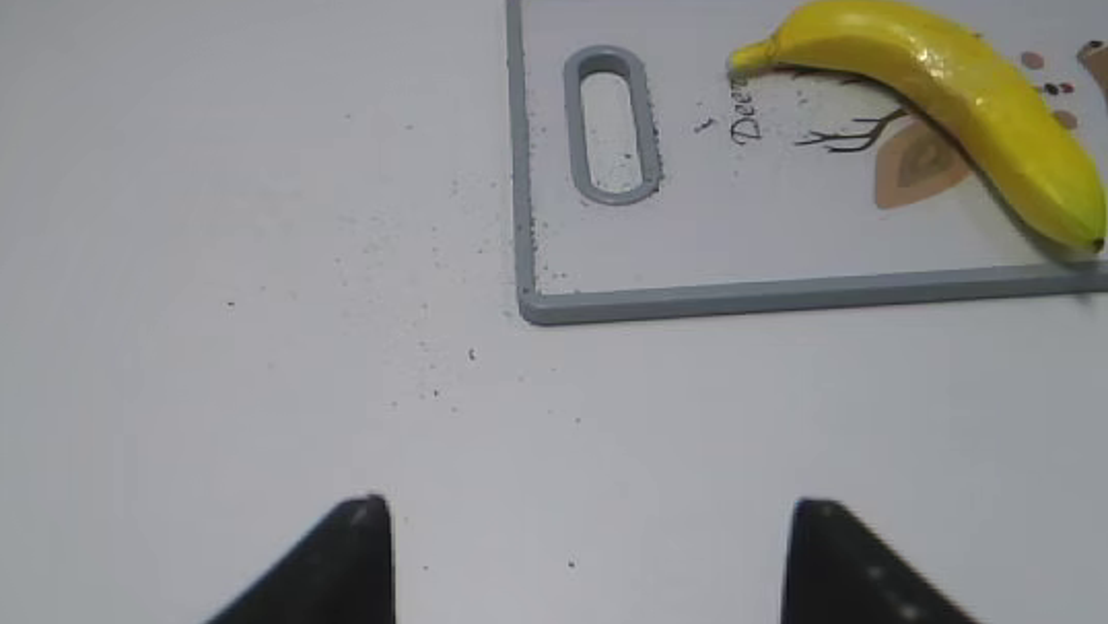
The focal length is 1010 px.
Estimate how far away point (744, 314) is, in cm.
42.6
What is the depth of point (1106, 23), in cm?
51.5
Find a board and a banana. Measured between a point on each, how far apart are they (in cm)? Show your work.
Board: at (769, 262), depth ≈ 43.3 cm
Banana: at (948, 101), depth ≈ 45.7 cm
Difference in the image plane ≈ 11.2 cm
Depth difference = 45.7 - 43.3 = 2.4 cm
Total distance = √(difference in the image plane² + depth difference²) = √(11.2² + 2.4²) = 11.5 cm
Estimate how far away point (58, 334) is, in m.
0.442
